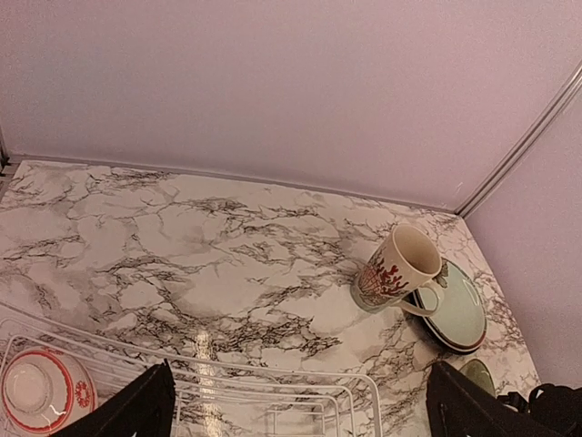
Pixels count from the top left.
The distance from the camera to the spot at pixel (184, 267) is 41.3 centimetres.
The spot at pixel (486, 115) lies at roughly 59.2 centimetres from the camera.
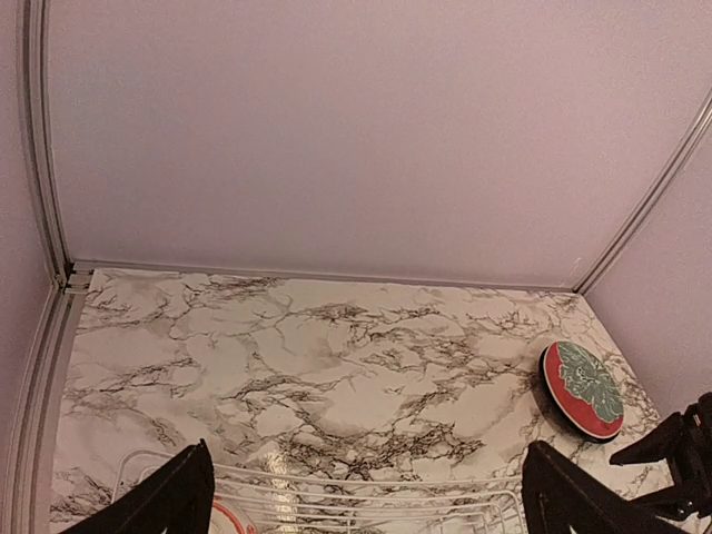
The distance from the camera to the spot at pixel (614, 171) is 65.9 centimetres.
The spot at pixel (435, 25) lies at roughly 39.2 centimetres from the camera.
